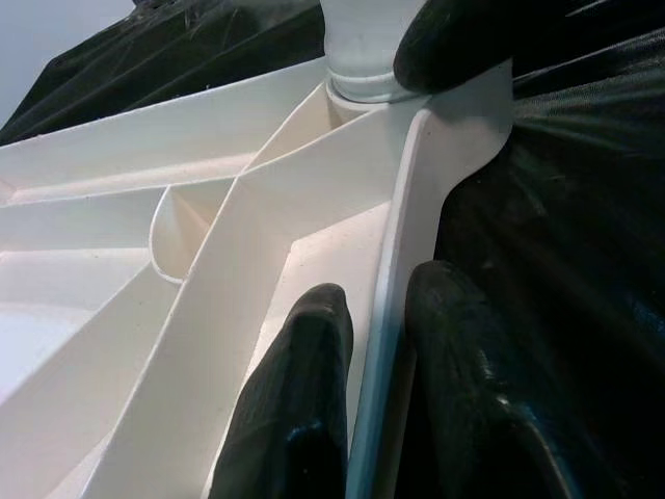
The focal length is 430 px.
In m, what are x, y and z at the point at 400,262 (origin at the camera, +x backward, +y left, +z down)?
(-0.095, -0.014, 0.003)

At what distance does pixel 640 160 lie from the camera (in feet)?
0.42

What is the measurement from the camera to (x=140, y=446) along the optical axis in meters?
0.10

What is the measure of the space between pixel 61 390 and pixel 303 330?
0.10m

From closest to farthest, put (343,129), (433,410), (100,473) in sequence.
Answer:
(433,410), (100,473), (343,129)

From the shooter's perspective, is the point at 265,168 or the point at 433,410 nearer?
the point at 433,410

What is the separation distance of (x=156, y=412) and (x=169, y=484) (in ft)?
0.06

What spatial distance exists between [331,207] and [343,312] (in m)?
0.07

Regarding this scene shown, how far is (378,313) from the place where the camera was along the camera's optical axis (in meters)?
0.09

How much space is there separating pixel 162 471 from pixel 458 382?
83 mm

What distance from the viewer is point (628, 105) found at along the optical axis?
5.55 inches

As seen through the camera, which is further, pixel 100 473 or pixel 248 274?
pixel 248 274

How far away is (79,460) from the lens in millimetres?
134

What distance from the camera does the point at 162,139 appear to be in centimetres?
21.8

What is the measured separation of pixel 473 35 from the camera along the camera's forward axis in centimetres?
9.7

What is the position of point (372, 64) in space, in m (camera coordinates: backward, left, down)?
(-0.126, -0.011, -0.055)

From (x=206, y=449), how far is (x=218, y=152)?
0.475 ft

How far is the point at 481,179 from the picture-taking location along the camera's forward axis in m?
0.15

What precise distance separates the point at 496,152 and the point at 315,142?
0.06m

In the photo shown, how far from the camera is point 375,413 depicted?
0.08 m

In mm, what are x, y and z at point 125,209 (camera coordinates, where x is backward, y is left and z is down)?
(-192, 97, -17)

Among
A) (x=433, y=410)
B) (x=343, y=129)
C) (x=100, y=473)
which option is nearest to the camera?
(x=433, y=410)
